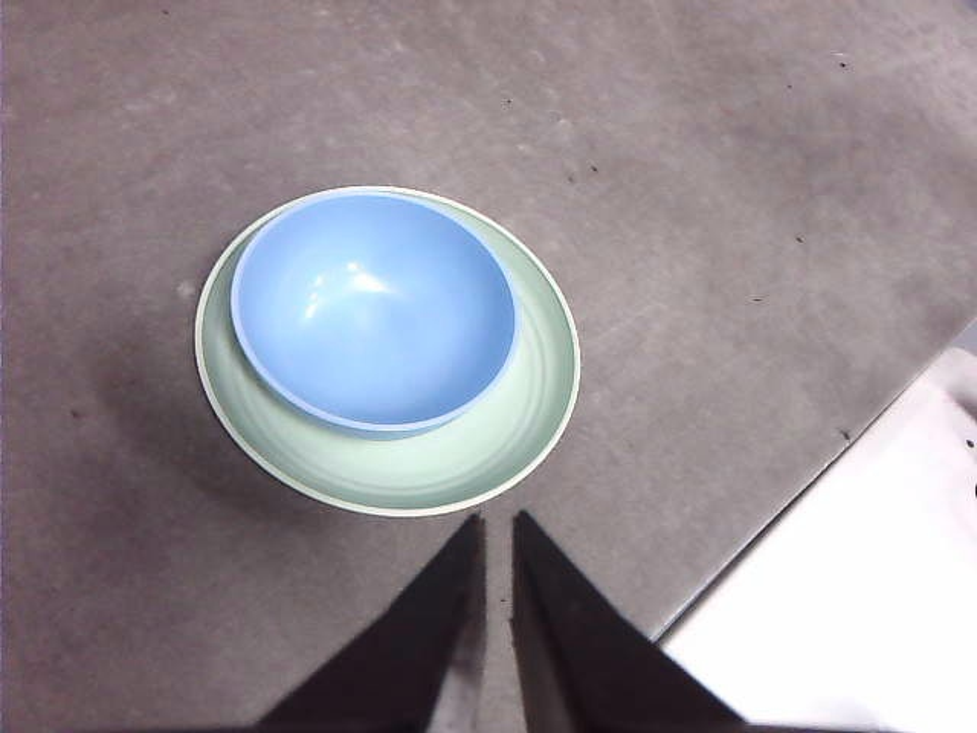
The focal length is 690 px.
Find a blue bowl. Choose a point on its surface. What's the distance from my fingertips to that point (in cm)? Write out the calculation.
Where the fingertips would meet: at (505, 534), depth ~ 12.3 cm
Blue bowl: at (374, 309), depth ~ 39.7 cm
Forward = object depth - fingertip depth = 39.7 - 12.3 = 27.4 cm
Right of the fingertips ~ -7.3 cm
Down from the fingertips ~ -6.3 cm
Distance = sqrt(forward**2 + right**2 + down**2) = sqrt(27.4**2 + (-7.3)**2 + (-6.3)**2) = 29.0 cm
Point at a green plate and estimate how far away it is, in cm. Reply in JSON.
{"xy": [446, 469], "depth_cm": 35.7}
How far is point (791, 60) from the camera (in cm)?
64.8
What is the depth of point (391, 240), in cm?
38.7
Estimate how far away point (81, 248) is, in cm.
36.9
